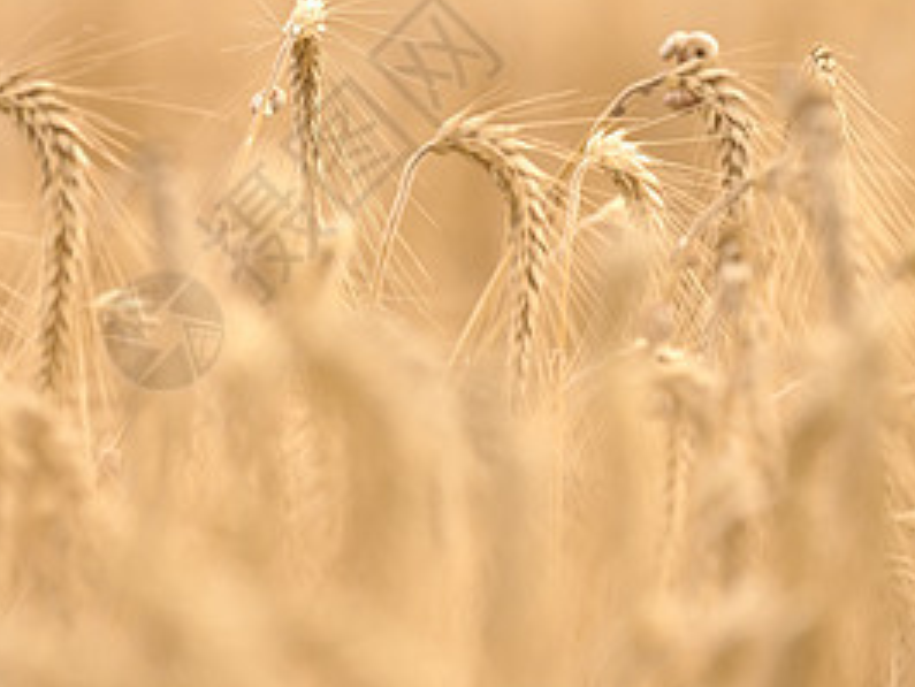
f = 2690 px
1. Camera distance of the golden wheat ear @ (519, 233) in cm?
77.0
